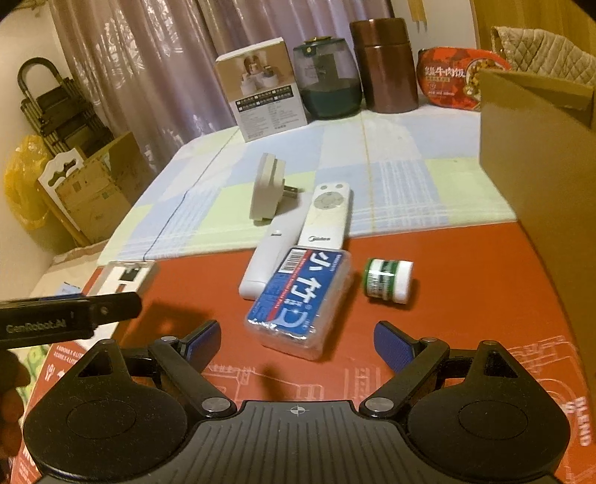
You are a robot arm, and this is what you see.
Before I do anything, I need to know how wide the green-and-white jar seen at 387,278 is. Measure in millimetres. 34 mm
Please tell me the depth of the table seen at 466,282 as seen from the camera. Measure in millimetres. 194 mm
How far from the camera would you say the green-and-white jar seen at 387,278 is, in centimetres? 18.8 cm
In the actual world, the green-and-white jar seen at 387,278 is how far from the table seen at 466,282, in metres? 0.073 m
